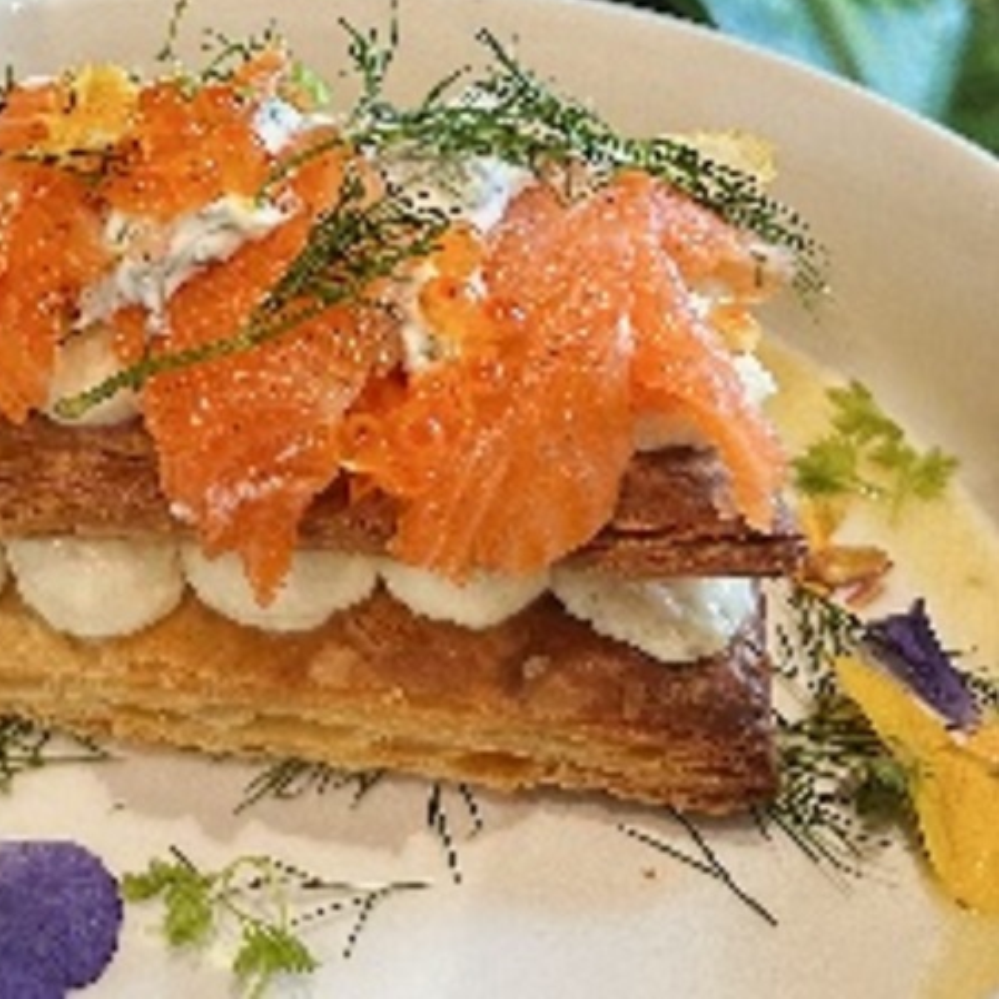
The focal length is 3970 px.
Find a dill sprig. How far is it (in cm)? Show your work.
Position in the image: (561, 141)
Endpoints: (352, 61), (819, 243)
Size in the image = √((819 − 352)² + (243 − 61)²) = 501 px
True size ≈ 5.8 cm
Distance from the camera = focal length × true size ÷ size in the image = 3970 × 5.8 ÷ 501 = 46.0 cm
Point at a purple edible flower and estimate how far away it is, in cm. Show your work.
Position in the image: (924, 664)
Endpoints: (884, 617), (973, 724)
Size in the image = √((973 − 884)² + (724 − 617)²) = 139 px
True size ≈ 1.6 cm
Distance from the camera = focal length × true size ÷ size in the image = 3970 × 1.6 ÷ 139 = 45.7 cm
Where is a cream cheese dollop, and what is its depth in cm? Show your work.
Position in the image: (659, 610)
Endpoints: (550, 590), (746, 621)
Size in the image = √((746 − 550)² + (621 − 590)²) = 198 px
True size ≈ 2.2 cm
Distance from the camera = focal length × true size ÷ size in the image = 3970 × 2.2 ÷ 198 = 44.1 cm
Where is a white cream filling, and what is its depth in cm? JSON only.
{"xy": [225, 588], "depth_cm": 44.5}
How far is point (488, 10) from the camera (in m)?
0.531
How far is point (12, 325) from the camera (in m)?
0.442
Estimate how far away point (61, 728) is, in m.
0.453
